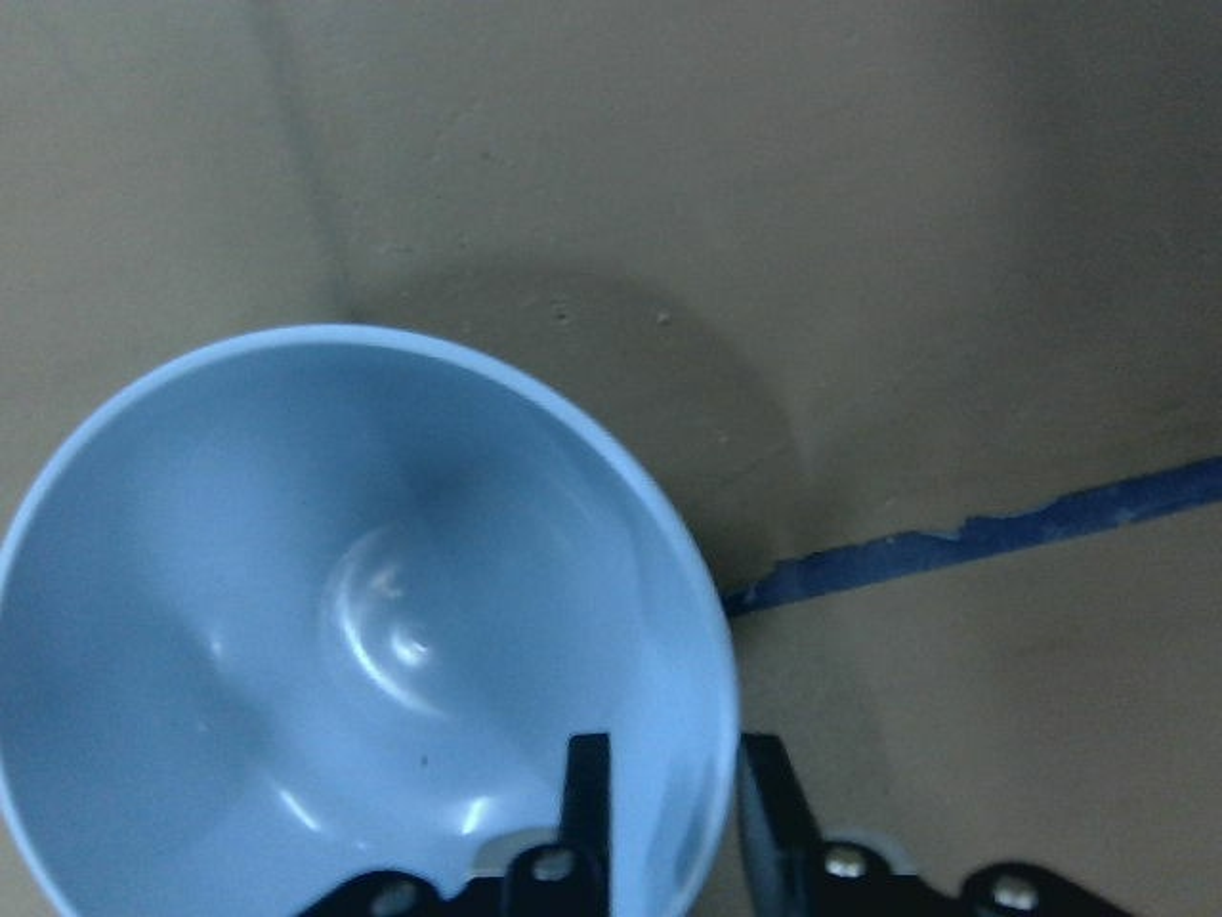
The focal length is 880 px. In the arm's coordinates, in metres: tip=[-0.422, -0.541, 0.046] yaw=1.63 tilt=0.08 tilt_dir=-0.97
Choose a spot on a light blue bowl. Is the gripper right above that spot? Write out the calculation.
Light blue bowl: pixel (329, 581)
Spot straight below the gripper: (684, 779)
Offset right in the image ≈ -0.079 m
Offset up in the image ≈ 0.027 m
Image right, in the arm's axes = (cos(yaw), sin(yaw)) = (cos(1.63), sin(1.63)) = (-0.059, 0.998)
Image up, in the arm's axes = (-sin(yaw), cos(yaw)) = (-0.998, -0.059)
Move = offset right * image right + offset up * image up = -0.079 * (-0.059, 0.998) + 0.027 * (-0.998, -0.059) = (-0.022, -0.080) m
New position = tip + move = (-0.422, -0.541) + (-0.022, -0.080) = (-0.444, -0.621) m
Distance to move = sqrt((-0.022)^2 + (-0.080)^2) = 0.083 m
Lined up (within 0.02 m)? 0.083 >= 0.02, so no
